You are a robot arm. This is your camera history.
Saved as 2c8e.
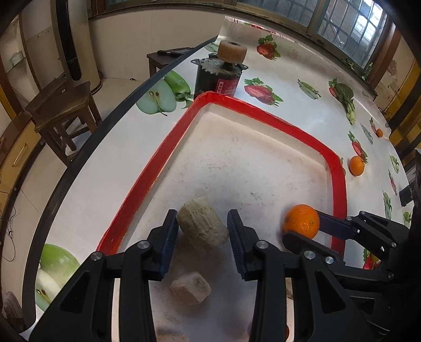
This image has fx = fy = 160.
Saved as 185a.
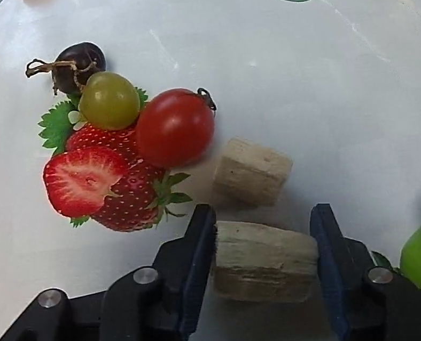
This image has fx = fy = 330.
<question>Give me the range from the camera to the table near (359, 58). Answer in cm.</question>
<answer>17.8 cm.</answer>
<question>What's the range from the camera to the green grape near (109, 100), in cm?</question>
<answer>13.5 cm.</answer>
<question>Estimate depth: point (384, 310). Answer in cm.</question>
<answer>6.5 cm.</answer>
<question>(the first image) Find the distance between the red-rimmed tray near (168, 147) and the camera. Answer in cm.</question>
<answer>14.1 cm.</answer>
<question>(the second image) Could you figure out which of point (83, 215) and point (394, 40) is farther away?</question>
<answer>Point (394, 40).</answer>
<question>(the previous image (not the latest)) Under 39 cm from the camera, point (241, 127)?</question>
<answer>Yes.</answer>
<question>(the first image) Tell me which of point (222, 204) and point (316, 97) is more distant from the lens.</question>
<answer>Point (316, 97).</answer>
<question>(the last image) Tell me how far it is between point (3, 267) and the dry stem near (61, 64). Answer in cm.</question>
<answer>9.5 cm.</answer>
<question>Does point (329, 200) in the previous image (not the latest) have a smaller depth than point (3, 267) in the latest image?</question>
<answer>No.</answer>
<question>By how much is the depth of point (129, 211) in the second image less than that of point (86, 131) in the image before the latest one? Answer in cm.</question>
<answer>81.9 cm.</answer>
